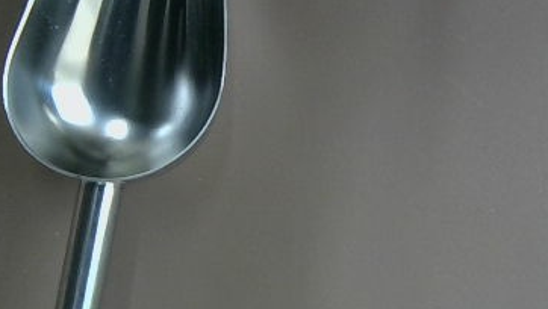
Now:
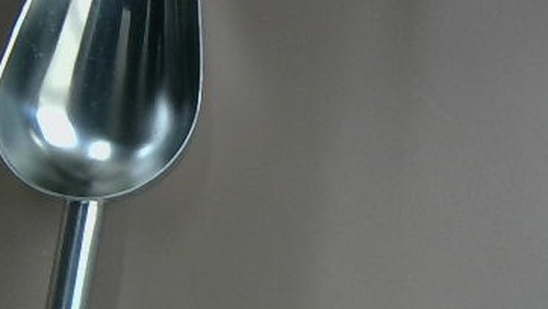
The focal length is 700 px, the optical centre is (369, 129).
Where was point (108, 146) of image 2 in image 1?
[125, 124]
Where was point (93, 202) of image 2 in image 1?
[109, 183]
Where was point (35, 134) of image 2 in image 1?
[50, 110]
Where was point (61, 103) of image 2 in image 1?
[77, 79]
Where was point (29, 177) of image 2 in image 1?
[43, 156]
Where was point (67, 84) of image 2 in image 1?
[83, 58]
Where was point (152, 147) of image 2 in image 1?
[171, 127]
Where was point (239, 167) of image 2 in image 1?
[262, 151]
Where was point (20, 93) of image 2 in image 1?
[34, 66]
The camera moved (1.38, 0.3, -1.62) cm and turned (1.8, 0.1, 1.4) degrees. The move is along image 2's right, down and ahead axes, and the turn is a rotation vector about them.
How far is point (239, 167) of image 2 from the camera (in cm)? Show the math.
Match in image 1: (262, 151)
Lens distortion: small
With the camera's turn undone = (262, 151) rotated by (-1.8, -0.1, -1.4) degrees = (261, 176)
Shift in x = 261 - 239 = 22 px
Pixels from centre = 261 - 369 = -108 px
Depth = (focal length * move right - pixels from centre * move ahead) / shift = (700 * 1.38 - (-108) * (-1.62)) / 22 = (966 - 174.96) / 22 = 791.04 / 22 = 36.0 cm
